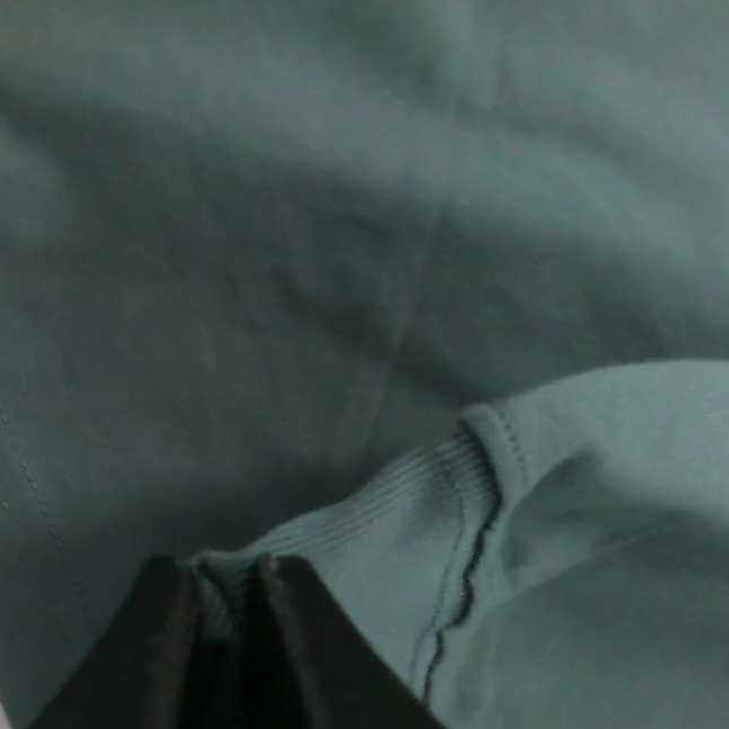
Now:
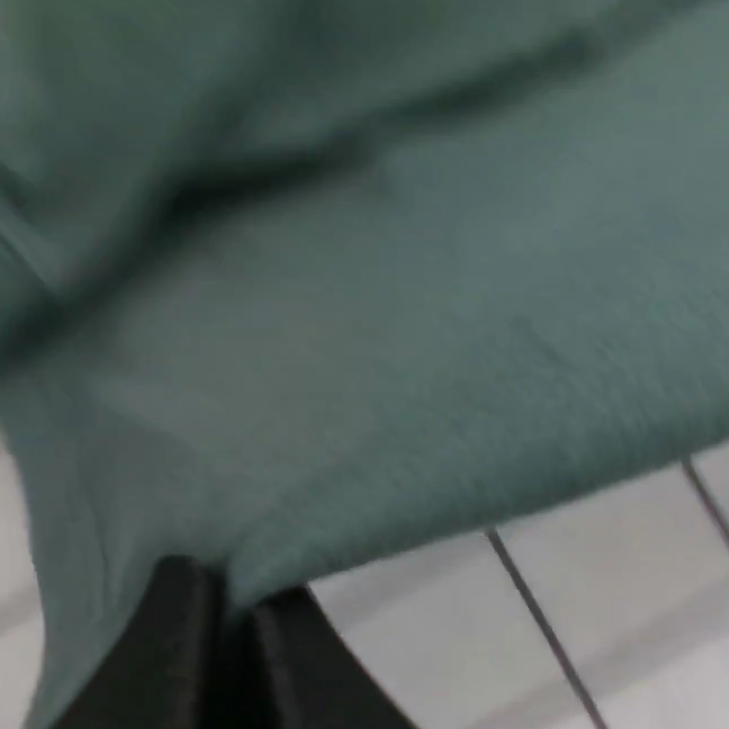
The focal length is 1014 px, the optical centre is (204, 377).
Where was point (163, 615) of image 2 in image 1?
on the gripper
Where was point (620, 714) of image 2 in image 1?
out of view
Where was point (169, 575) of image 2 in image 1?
on the gripper
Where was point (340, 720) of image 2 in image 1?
on the gripper
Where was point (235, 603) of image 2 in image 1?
on the gripper
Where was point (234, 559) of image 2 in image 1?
on the gripper
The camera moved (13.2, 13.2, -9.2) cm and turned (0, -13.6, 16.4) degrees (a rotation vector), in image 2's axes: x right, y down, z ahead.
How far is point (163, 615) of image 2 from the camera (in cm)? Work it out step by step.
In image 1: it moves with the camera, so can't triangulate
Depth ≈ 9.9 cm
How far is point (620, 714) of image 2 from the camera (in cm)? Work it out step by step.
In image 1: out of view, so can't triangulate
Depth ≈ 24.1 cm
